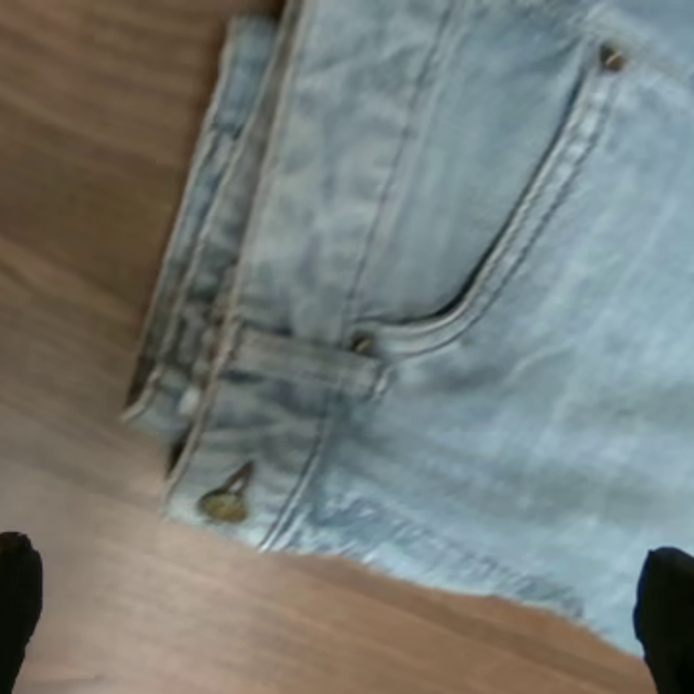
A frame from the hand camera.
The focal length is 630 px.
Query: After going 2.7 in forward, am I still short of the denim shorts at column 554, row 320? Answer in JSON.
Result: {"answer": true}
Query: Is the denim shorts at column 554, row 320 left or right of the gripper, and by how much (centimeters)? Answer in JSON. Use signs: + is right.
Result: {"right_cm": 8.2}
